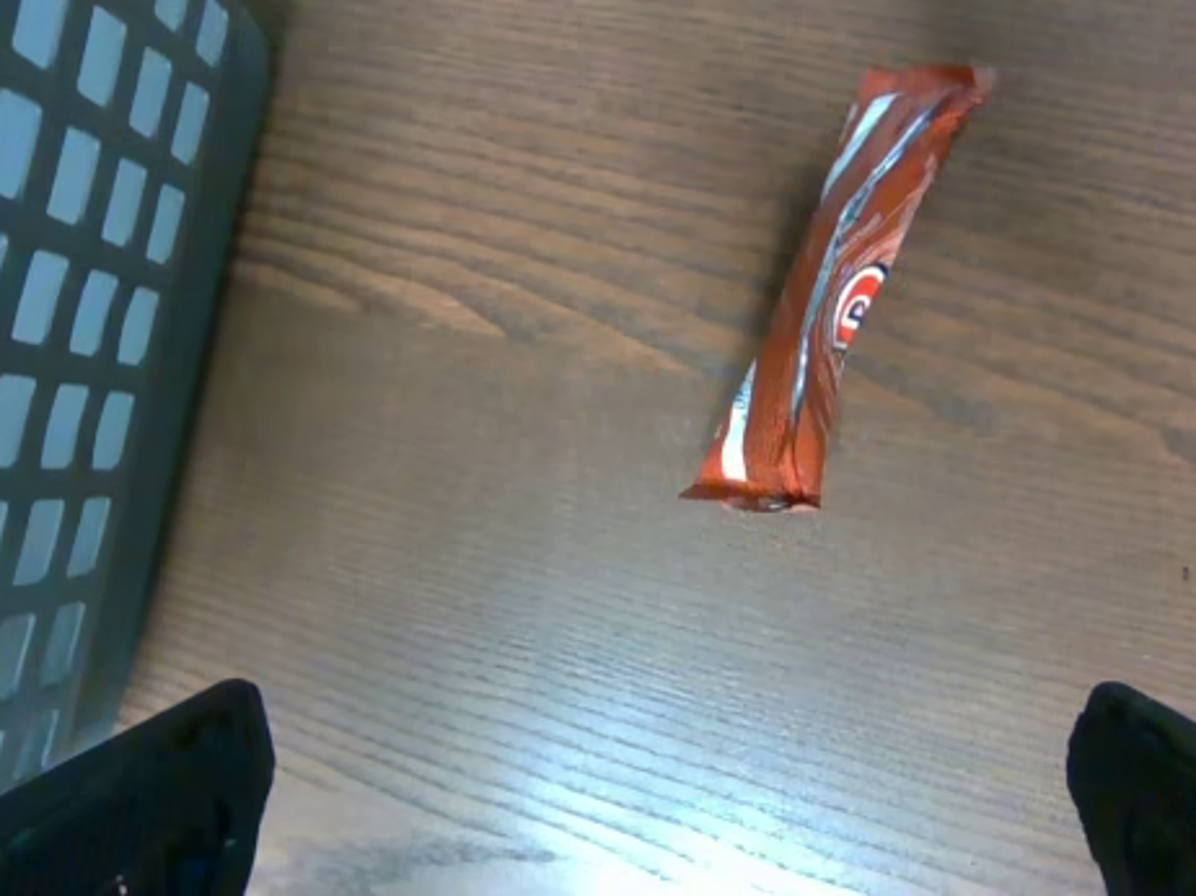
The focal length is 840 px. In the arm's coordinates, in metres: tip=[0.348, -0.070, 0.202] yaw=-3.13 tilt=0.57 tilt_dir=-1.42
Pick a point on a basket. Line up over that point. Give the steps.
Basket: at (11, 353)
Going straight down, the gripper lands at: (714, 590)
Offset right in the picture ≈ -0.195 m
Offset up in the picture ≈ 0.070 m
Picture right, in the arm's axes = (cos(yaw), sin(yaw)) = (cos(-3.13), sin(-3.13)) = (-1.000, -0.012)
Picture up, in the arm's axes = (-sin(yaw), cos(yaw)) = (0.012, -1.000)
Move = offset right * picture right + offset up * picture up = -0.195 * (-1.000, -0.012) + 0.070 * (0.012, -1.000) = (0.196, -0.068) m
Goal = tip + move = (0.348, -0.070) + (0.196, -0.068) = (0.544, -0.138) m
Distance to move = sqrt(0.196^2 + (-0.068)^2) = 0.207 m
Lined up to begin with (within 0.02 m)? 0.207 >= 0.02, so no
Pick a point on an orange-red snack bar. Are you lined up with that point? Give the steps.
Orange-red snack bar: at (837, 291)
Going straight down, the gripper lands at: (714, 590)
Offset right in the picture ≈ 0.043 m
Offset up in the picture ≈ 0.105 m
Picture right, in the arm's axes = (cos(yaw), sin(yaw)) = (cos(-3.13), sin(-3.13)) = (-1.000, -0.012)
Picture up, in the arm's axes = (-sin(yaw), cos(yaw)) = (0.012, -1.000)
Move = offset right * picture right + offset up * picture up = 0.043 * (-1.000, -0.012) + 0.105 * (0.012, -1.000) = (-0.042, -0.106) m
Goal = tip + move = (0.348, -0.070) + (-0.042, -0.106) = (0.306, -0.176) m
Distance to move = sqrt((-0.042)^2 + (-0.106)^2) = 0.114 m
Lined up (within 0.02 m)? 0.114 >= 0.02, so no
